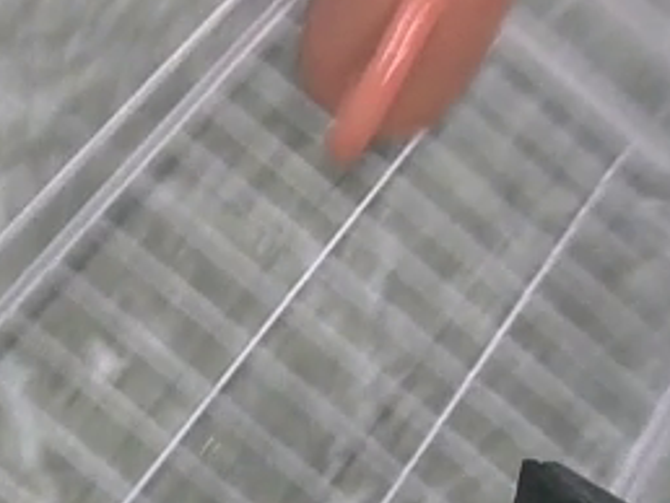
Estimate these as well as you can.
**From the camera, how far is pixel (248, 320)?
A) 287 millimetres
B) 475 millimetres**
B) 475 millimetres

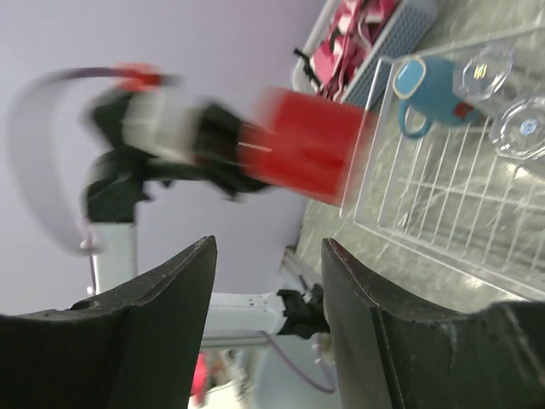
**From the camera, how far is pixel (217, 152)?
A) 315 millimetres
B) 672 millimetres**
A) 315 millimetres

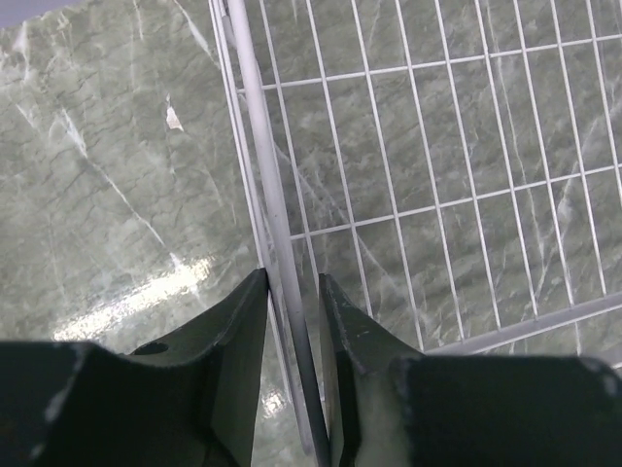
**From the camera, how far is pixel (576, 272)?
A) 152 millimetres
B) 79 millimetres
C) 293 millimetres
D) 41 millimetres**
C) 293 millimetres

